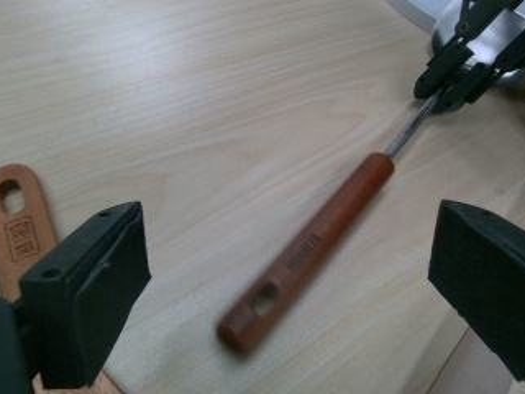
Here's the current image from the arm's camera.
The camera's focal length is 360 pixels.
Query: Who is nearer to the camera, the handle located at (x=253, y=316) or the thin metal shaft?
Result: the handle
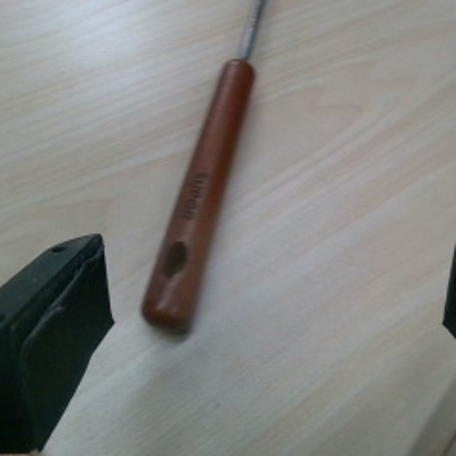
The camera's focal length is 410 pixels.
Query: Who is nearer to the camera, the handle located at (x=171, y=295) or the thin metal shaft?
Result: the handle
